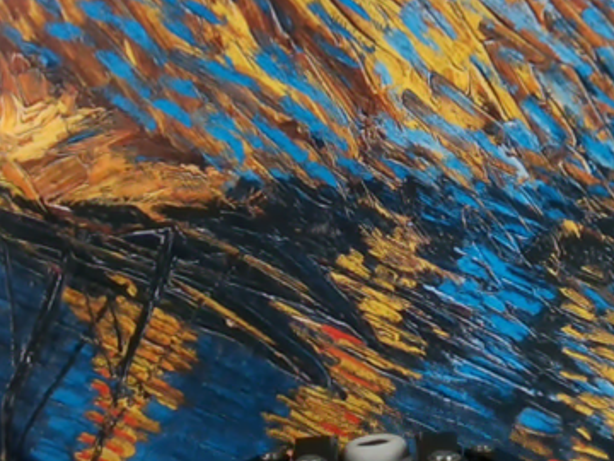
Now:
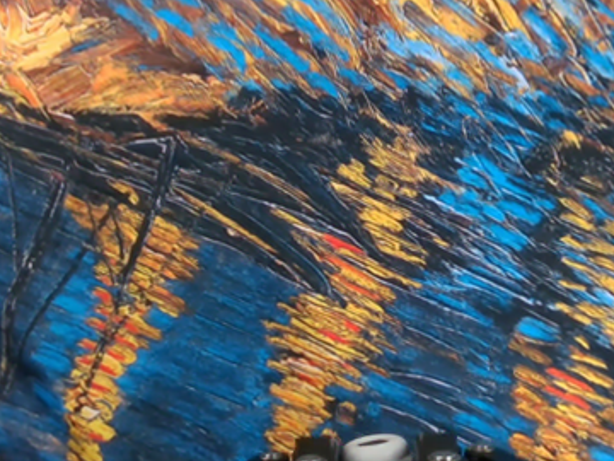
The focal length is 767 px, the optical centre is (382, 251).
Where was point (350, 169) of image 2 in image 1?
[349, 260]
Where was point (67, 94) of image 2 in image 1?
[63, 185]
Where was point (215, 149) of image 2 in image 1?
[214, 240]
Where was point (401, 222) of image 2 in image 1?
[401, 313]
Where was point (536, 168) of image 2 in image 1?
[536, 257]
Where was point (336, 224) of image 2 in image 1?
[335, 315]
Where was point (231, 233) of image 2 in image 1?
[229, 323]
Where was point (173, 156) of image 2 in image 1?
[171, 247]
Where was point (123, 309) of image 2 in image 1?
[122, 402]
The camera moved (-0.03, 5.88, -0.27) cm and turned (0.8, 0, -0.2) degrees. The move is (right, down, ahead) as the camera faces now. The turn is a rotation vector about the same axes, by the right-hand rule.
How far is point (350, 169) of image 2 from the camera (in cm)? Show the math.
Match in image 1: (349, 260)
Lens distortion: small
With the camera's turn undone = (349, 260) rotated by (-0.8, 0, 0.2) degrees = (349, 271)
Shift in y = 271 − 169 = 102 px
Pixels from centre = 271 − 251 = 20 px
Depth = (focal length × move down − pixels from centre × move ahead) ÷ shift = (767 × 5.88 − 20 × (-0.27)) ÷ 102 = (4509.96 − (-5.4)) ÷ 102 = 4515.36 ÷ 102 = 44.3 cm
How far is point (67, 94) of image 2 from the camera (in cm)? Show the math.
Match in image 1: (63, 185)
Lens distortion: small
With the camera's turn undone = (63, 185) rotated by (-0.8, 0, 0.2) degrees = (64, 195)
Shift in y = 195 − 94 = 101 px
Pixels from centre = 195 − 251 = -56 px
Depth = (focal length × move down − pixels from centre × move ahead) ÷ shift = (767 × 5.88 − (-56) × (-0.27)) ÷ 101 = (4509.96 − 15.12) ÷ 101 = 4494.84 ÷ 101 = 44.5 cm
